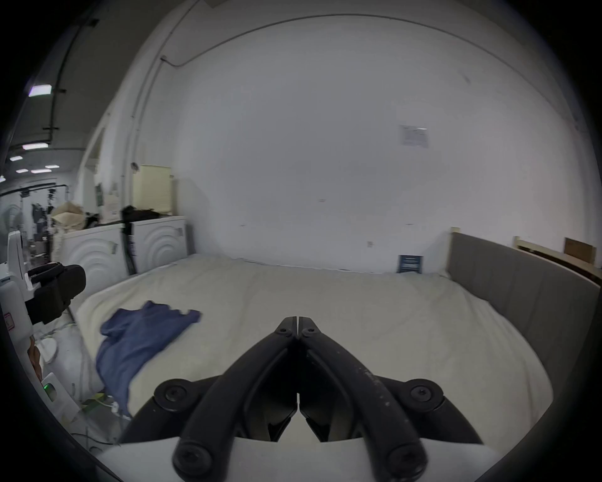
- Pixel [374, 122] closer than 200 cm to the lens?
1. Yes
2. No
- 1.
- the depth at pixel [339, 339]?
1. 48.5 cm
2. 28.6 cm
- 1.
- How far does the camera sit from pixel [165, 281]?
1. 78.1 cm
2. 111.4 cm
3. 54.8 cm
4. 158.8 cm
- 1.
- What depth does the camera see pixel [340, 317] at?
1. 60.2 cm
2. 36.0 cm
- 1.
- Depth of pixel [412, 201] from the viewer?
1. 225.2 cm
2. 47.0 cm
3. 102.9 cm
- 3.
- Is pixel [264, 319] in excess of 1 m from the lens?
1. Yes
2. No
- 2.
